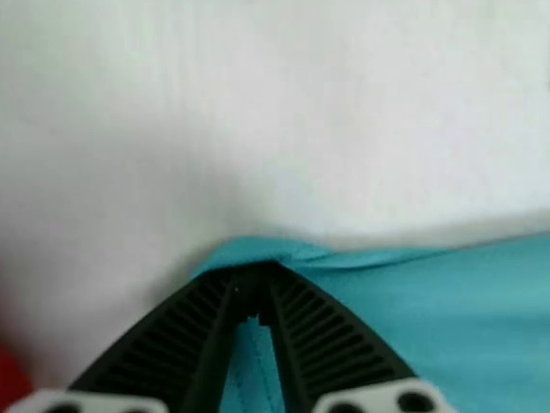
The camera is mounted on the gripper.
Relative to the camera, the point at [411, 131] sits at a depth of 11.8 cm.
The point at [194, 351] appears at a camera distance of 9.2 cm.
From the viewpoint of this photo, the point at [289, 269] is 11.9 cm away.
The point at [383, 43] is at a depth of 11.0 cm.
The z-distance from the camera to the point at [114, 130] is 11.5 cm.
